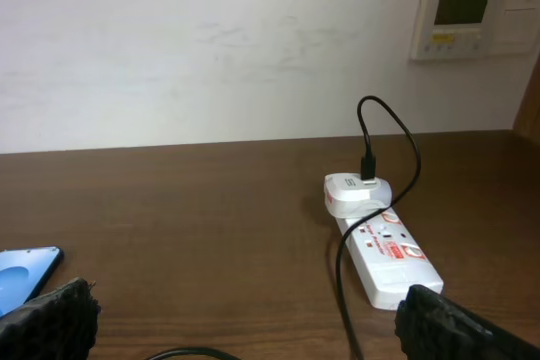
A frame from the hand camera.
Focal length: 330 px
Question: Quick one: fingertip distance to the phone @ (11,278) in inches? Return JSON.
Answer: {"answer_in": 13.3}

